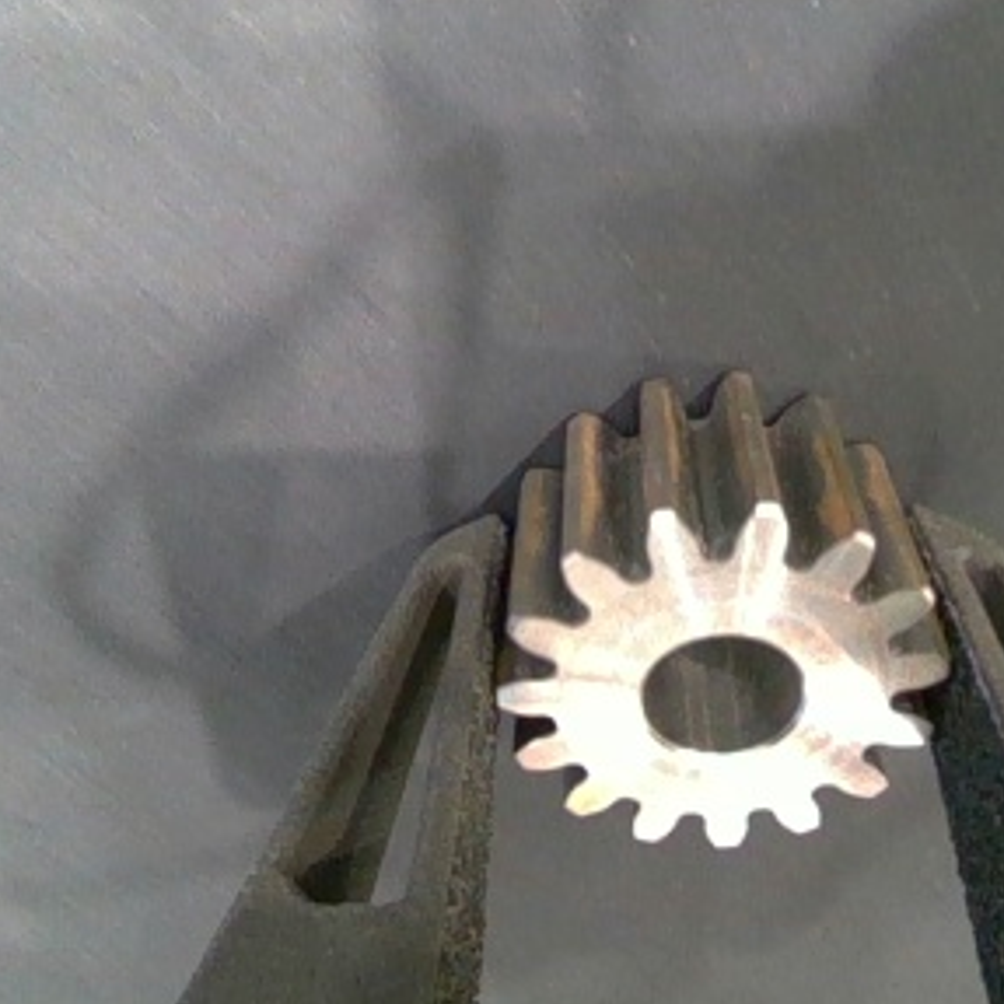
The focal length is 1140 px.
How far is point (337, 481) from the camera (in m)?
0.12
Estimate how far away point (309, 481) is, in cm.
11.9
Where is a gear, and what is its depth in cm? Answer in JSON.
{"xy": [725, 620], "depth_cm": 10.1}
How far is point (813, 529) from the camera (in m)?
0.10
